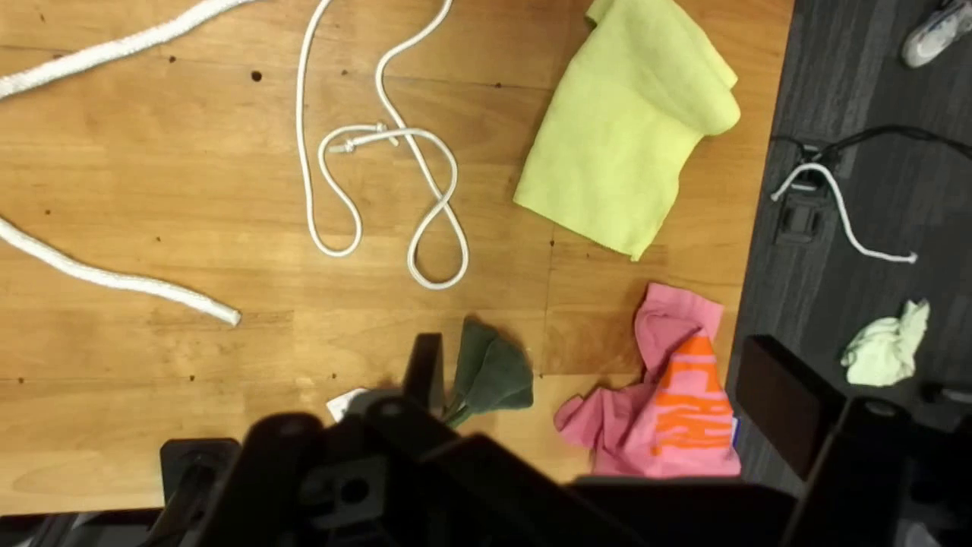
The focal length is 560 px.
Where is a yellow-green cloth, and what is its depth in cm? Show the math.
Pixel: (622, 137)
Opposite edges: (558, 84), (693, 150)
Apparent span = sqrt((693 - 558)^2 + (150 - 84)^2) = 150 px
Real span ≈ 15.7 cm
Depth = focal length * real span / apparent span = 560 * 15.7 / 150 = 58.6 cm
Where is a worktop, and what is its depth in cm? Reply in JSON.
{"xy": [145, 183], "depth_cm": 51.1}
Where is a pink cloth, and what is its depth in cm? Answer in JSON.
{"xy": [687, 410], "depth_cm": 58.4}
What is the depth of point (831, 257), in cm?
176.0
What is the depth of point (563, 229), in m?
0.59
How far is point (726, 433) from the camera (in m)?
0.61
